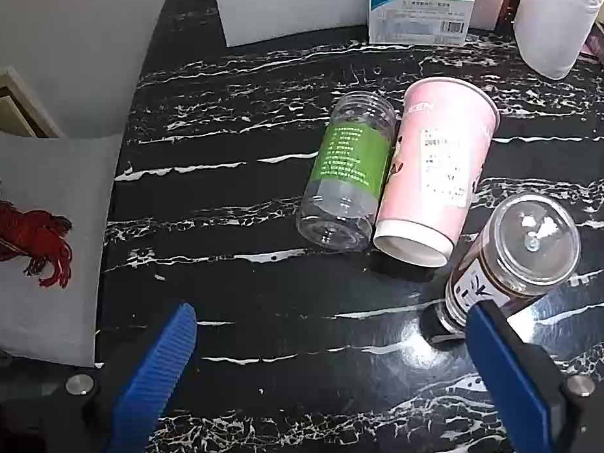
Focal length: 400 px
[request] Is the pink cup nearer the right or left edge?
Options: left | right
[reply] right
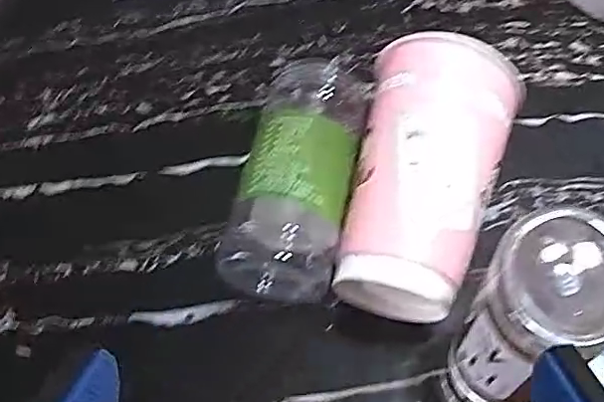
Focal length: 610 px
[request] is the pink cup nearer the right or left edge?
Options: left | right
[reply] right
